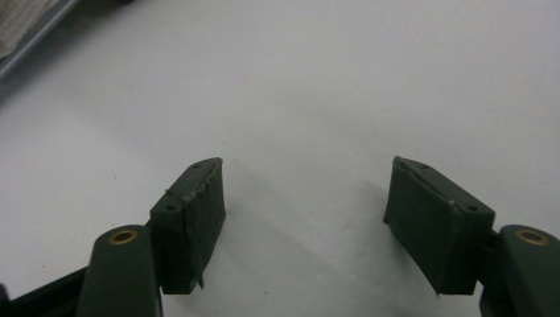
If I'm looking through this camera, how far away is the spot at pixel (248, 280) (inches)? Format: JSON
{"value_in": 3.7}
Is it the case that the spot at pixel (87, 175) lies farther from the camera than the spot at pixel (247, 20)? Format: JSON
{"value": false}
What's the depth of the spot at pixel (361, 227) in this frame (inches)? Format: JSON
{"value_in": 4.0}
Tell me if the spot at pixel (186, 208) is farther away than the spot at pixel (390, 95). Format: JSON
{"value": false}
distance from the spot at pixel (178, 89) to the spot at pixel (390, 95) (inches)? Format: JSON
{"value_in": 4.0}
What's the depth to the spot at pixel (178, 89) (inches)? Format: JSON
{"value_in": 5.4}
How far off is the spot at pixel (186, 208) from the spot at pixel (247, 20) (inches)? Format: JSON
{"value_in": 5.3}
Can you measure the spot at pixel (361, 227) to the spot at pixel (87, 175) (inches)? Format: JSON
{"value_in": 4.3}
